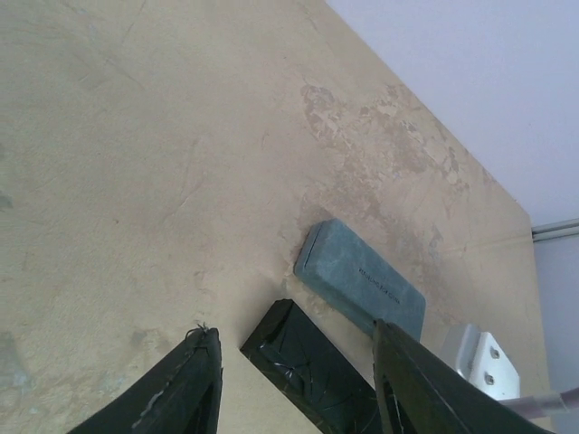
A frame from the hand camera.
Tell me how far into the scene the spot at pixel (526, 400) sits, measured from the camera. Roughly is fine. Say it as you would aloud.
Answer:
Seven inches
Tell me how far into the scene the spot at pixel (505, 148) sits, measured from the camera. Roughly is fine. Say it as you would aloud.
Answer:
Twenty-six inches
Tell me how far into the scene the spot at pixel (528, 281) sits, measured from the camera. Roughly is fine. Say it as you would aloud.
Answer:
Twenty-eight inches
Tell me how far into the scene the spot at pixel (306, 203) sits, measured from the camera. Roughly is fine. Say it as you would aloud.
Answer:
Fourteen inches
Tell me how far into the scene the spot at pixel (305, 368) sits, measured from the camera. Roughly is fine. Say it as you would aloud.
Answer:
Eleven inches
